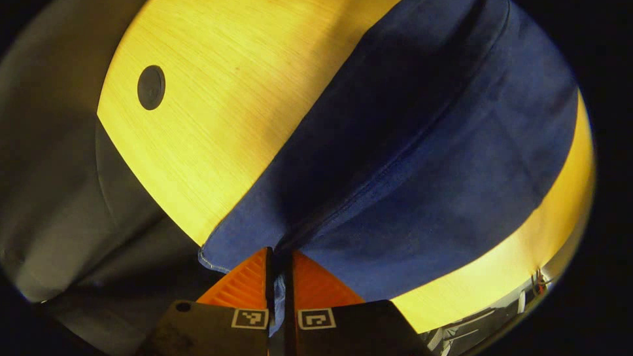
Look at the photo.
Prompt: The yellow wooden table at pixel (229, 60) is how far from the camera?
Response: Somewhere near 4.6 in.

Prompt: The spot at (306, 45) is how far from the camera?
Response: Somewhere near 4.3 in.

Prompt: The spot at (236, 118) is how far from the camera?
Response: Somewhere near 5.4 in.

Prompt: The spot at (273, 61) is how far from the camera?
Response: Somewhere near 4.6 in.

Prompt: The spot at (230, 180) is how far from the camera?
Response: Somewhere near 6.4 in.

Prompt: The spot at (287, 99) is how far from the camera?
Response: Somewhere near 5.0 in.

